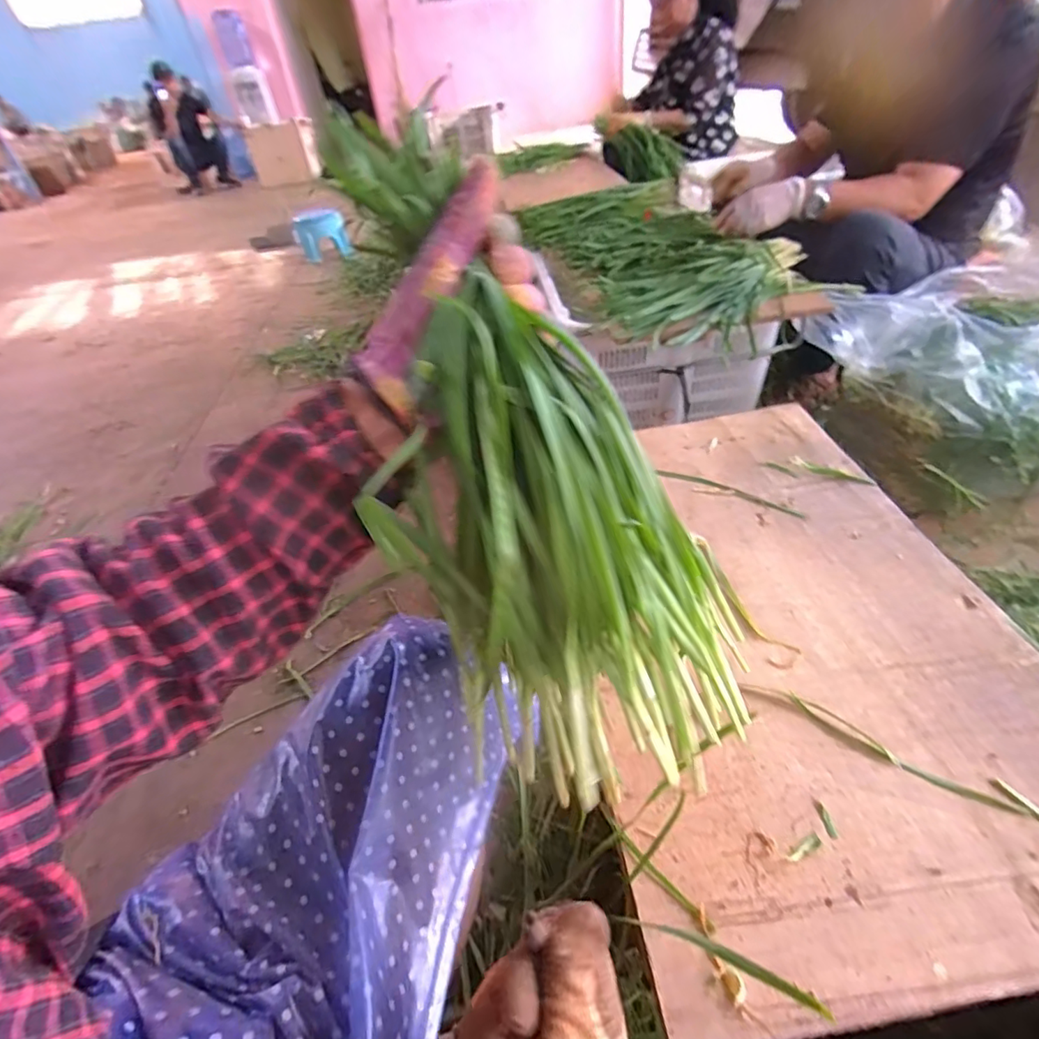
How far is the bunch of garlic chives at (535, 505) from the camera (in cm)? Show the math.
Edges: (329, 121), (696, 784)
Real size ~ 40.4 cm
Apparent size = sqrt((696 - 329)**2 + (784 - 121)**2) = 758 px
Focal length ~ 530 px
Depth = focal length * real size / apparent size = 530 * 40.4 / 758 = 28.2 cm
